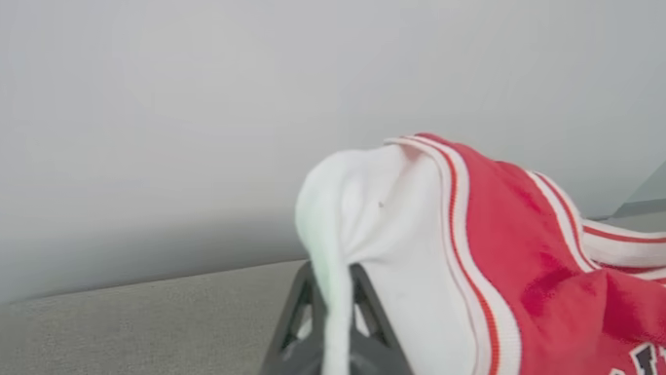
Find the depth of pixel (x=236, y=303). Answer in centimeters. 48.1
Let me know the depth of pixel (x=42, y=366). Answer in centimeters. 41.6
Tell me the distance between the camera and pixel (x=611, y=170). Answer in centimeters. 61.4
Camera-to-pixel (x=628, y=16) range in centimeters? 42.8
Based on this photo, what's the distance between pixel (x=228, y=286) and pixel (x=447, y=120) in centimeters? 28.6
